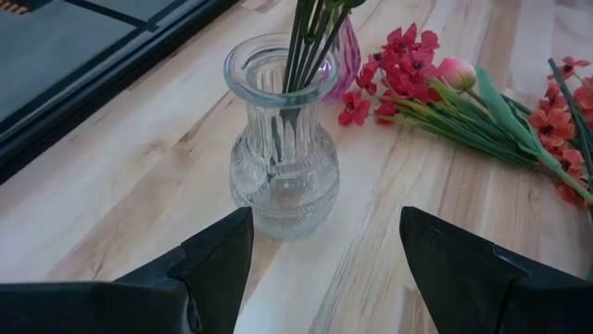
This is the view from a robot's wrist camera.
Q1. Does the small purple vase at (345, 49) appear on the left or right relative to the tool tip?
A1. right

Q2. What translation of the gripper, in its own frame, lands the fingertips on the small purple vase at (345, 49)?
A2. 1.2 in to the right, 2.6 in up and 7.8 in forward

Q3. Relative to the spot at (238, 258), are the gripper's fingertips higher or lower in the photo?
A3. higher

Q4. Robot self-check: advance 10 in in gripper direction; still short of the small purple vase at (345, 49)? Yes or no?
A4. no

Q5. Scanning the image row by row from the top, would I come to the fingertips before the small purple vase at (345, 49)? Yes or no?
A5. no

